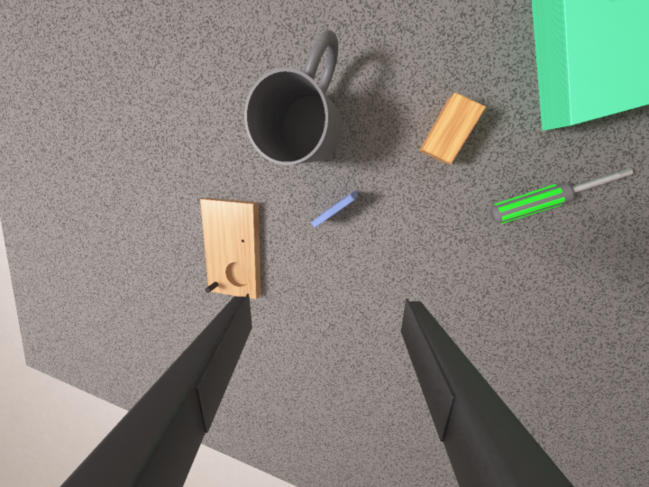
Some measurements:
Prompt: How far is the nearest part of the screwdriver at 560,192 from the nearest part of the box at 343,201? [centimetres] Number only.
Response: 13.5

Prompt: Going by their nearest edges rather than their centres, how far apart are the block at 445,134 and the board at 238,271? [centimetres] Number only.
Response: 19.5

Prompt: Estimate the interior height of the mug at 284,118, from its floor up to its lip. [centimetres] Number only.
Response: 8.0

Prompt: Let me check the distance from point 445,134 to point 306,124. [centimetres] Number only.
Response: 14.2

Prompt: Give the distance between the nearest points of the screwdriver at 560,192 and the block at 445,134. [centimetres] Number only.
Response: 6.4

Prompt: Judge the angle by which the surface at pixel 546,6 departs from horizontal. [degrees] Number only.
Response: 90

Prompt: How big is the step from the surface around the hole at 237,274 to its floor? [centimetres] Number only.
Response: 0.9

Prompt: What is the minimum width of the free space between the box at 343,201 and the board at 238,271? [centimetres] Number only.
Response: 7.9

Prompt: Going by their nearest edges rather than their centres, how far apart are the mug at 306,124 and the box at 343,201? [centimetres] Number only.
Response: 4.7

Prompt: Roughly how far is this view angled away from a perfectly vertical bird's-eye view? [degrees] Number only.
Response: 21

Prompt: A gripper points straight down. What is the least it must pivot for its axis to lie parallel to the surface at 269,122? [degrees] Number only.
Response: 1

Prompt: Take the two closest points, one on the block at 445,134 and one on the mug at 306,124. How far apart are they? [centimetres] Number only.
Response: 8.2

